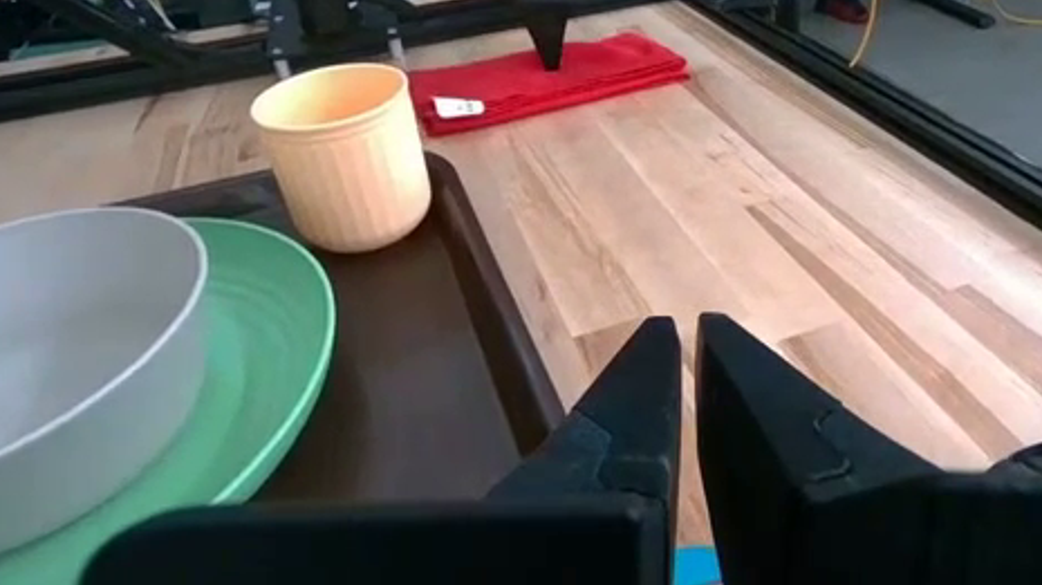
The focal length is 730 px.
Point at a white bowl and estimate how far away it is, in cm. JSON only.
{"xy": [43, 332], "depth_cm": 35.2}
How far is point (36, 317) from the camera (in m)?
0.351
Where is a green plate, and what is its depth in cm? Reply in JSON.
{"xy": [267, 303], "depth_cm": 36.8}
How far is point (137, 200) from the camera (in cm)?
47.2
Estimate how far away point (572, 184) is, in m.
0.490
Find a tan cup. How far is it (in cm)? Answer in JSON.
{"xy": [366, 191], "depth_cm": 40.2}
